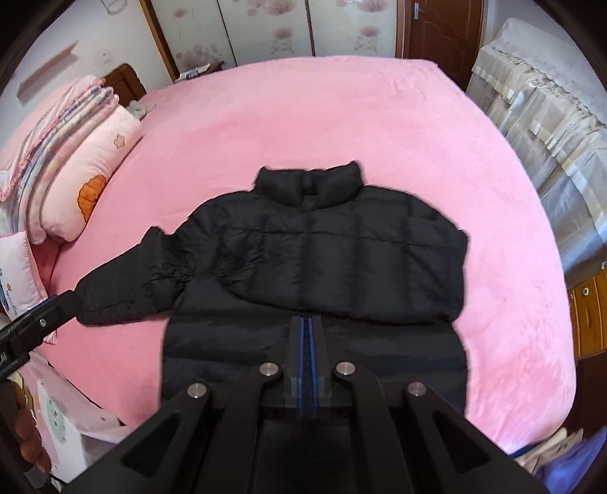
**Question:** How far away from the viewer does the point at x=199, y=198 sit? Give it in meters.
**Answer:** 0.502 meters, roughly.

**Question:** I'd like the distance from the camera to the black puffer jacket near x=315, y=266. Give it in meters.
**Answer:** About 0.331 meters.

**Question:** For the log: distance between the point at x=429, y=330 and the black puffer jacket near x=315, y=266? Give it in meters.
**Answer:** Around 0.193 meters, point to point.

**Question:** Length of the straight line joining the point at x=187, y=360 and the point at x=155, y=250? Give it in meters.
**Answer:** Around 0.208 meters, point to point.

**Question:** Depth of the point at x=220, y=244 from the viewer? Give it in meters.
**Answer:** Roughly 0.364 meters from the viewpoint.

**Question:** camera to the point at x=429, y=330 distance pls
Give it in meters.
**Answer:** The point at x=429, y=330 sits about 0.291 meters away.

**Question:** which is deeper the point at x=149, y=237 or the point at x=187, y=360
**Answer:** The farther one is the point at x=149, y=237.

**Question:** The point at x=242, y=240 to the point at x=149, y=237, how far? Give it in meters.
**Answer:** approx 0.221 meters

